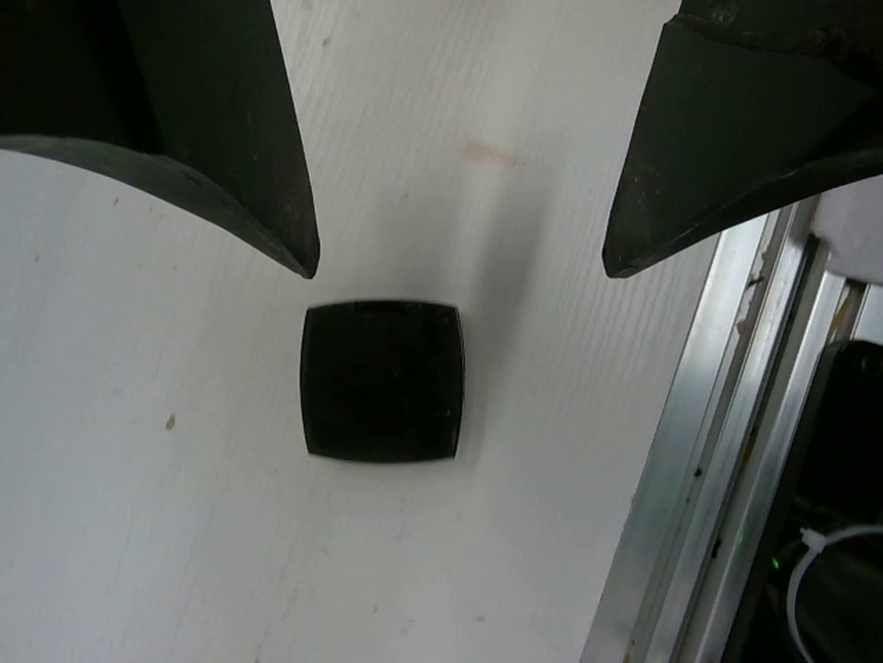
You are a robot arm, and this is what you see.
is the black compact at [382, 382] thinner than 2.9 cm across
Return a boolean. False
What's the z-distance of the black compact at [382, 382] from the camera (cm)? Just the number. 21.5
